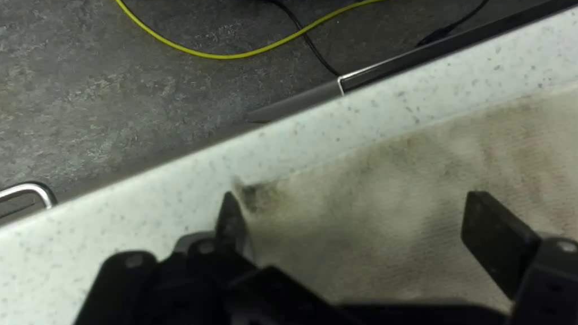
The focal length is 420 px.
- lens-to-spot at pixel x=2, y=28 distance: 945 mm.
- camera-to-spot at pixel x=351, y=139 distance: 167 mm.
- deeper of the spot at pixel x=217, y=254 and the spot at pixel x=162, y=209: The spot at pixel x=162, y=209.
